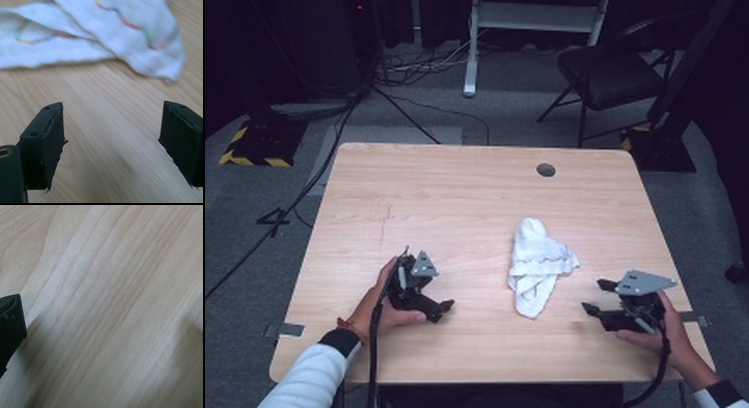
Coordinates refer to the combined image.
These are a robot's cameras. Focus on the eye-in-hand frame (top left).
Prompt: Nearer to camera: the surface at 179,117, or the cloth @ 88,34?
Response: the surface at 179,117

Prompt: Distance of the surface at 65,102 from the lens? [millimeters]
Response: around 147 mm

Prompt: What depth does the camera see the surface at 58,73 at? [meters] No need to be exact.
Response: around 0.16 m

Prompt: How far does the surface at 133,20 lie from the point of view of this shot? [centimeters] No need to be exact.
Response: around 17 cm

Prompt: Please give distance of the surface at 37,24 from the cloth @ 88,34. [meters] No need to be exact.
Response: around 0.05 m

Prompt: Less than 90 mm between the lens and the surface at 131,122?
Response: no

